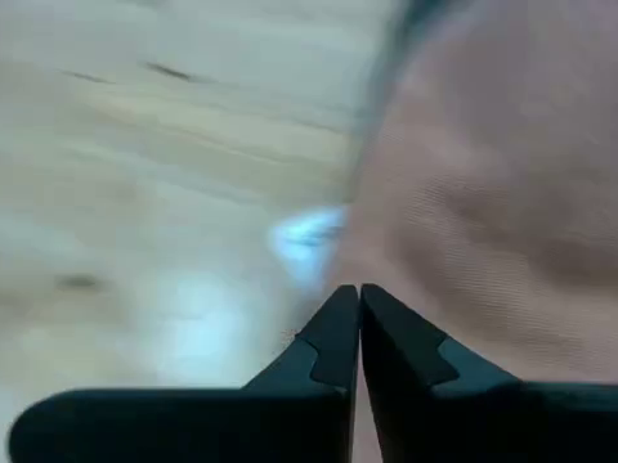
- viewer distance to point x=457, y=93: 176 millimetres
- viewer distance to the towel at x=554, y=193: 160 millimetres
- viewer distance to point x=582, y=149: 160 millimetres
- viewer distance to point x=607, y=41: 163 millimetres
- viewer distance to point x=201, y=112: 209 millimetres
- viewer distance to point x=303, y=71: 196 millimetres
